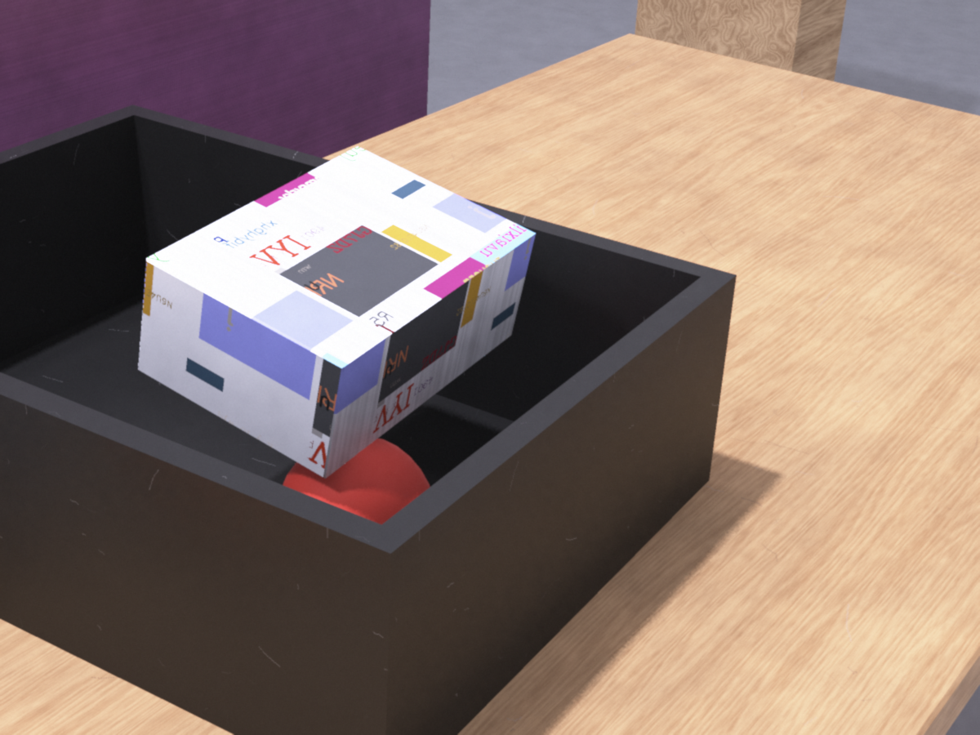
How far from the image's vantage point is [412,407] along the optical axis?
2.458 feet

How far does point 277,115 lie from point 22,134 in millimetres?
319

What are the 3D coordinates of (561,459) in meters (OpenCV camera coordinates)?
(0.030, 0.039, 0.680)

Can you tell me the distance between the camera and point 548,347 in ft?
2.838

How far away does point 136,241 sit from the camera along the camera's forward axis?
1.000 metres

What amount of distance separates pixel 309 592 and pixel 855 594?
0.972ft

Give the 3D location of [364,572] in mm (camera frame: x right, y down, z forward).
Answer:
(-45, 74, 584)

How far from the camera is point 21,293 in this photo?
0.927 meters

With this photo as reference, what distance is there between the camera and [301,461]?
27.72 inches

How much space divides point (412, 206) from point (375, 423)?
0.397 feet

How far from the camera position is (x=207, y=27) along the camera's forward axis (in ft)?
4.819

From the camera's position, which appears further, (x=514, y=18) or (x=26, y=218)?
(x=514, y=18)

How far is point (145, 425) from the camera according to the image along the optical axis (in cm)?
87.4

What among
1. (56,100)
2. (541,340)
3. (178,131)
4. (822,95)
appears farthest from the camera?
(822,95)

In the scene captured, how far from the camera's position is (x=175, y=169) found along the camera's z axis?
0.963m

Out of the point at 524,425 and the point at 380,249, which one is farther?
the point at 380,249

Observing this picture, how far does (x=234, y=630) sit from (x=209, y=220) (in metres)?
0.385

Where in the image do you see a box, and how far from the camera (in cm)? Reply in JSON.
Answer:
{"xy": [331, 305], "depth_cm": 70.1}
